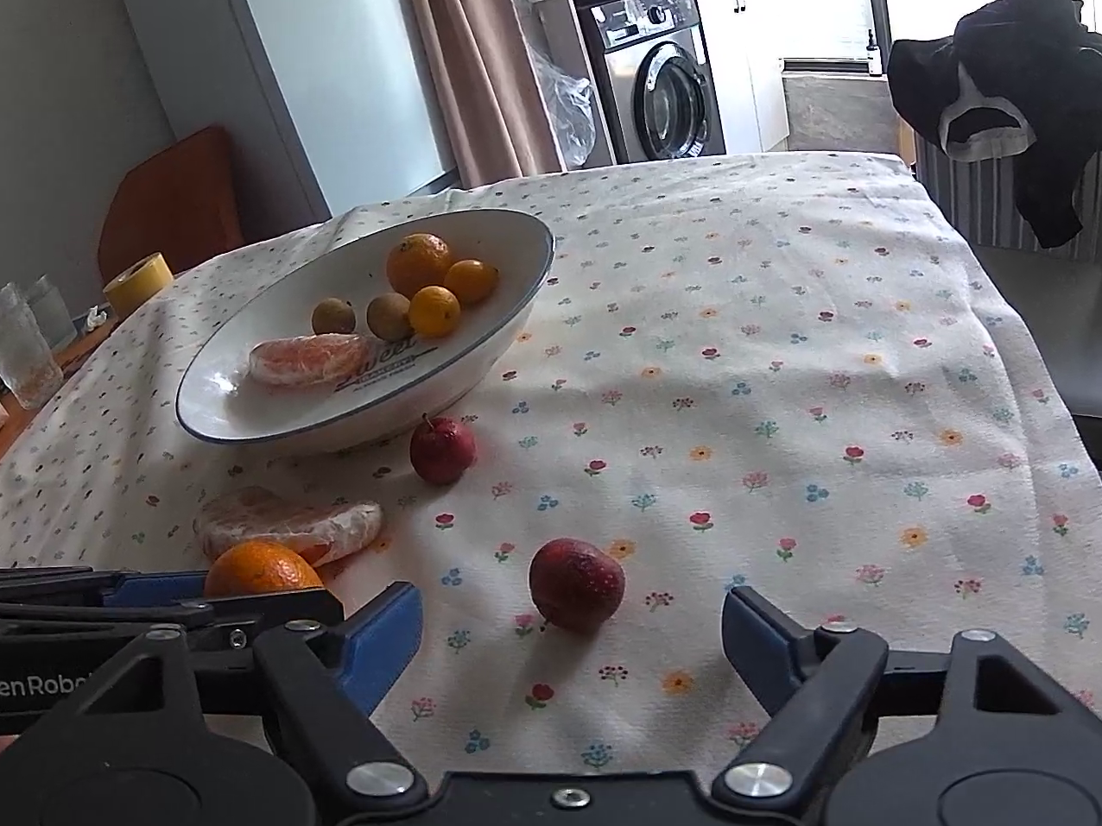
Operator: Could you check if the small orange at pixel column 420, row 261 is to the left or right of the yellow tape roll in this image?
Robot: Right
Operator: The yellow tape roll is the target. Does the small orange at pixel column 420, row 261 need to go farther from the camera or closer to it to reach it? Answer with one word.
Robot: Farther
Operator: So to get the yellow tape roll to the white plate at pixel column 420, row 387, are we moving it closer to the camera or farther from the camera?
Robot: Closer
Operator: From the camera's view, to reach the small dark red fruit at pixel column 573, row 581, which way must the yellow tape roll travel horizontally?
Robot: Right
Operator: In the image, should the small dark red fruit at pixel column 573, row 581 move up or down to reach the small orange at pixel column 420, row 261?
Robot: Up
